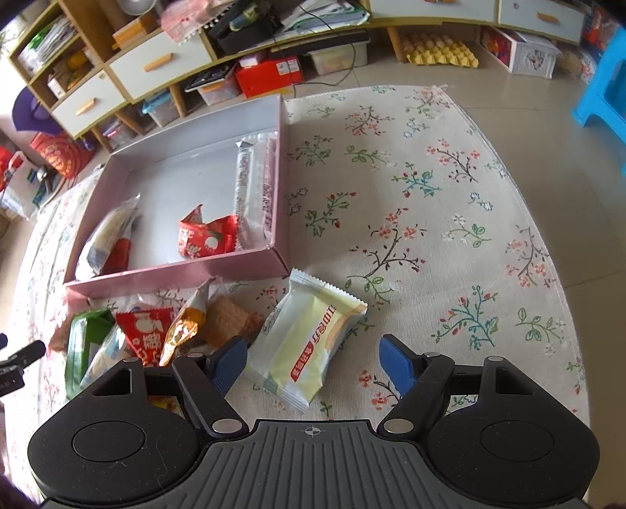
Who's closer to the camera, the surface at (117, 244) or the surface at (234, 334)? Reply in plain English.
The nearer one is the surface at (234, 334).

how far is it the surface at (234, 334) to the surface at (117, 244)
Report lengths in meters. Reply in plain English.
~0.195 m

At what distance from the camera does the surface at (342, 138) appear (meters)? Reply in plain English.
The surface at (342, 138) sits about 0.287 m away.

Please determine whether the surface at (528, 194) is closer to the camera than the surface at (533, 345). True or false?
false

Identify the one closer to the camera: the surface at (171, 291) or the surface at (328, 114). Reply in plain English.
The surface at (171, 291) is nearer.

